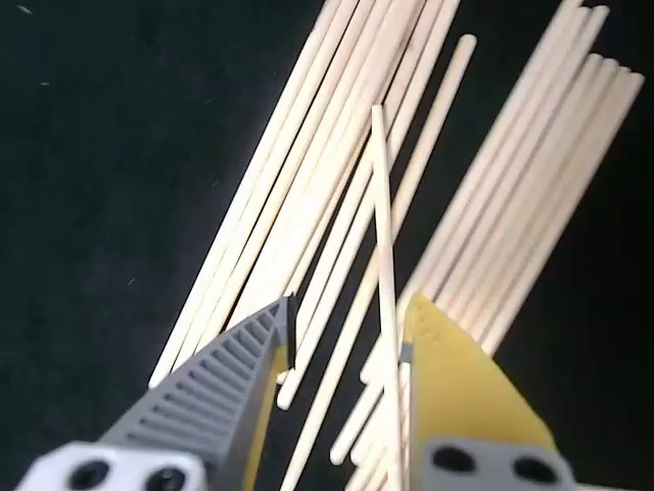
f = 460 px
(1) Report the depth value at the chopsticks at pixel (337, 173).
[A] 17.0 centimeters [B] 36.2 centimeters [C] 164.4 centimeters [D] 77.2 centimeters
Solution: A
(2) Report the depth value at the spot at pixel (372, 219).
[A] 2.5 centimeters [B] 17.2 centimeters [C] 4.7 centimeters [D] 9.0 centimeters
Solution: B
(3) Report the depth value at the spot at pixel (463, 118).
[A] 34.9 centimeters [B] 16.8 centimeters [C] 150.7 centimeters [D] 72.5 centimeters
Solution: B
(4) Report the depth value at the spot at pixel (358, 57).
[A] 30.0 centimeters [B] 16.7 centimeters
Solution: B
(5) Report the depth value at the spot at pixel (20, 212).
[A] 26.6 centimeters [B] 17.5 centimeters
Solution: B
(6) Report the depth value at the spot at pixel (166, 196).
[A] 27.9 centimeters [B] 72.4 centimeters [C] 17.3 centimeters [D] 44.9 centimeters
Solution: C
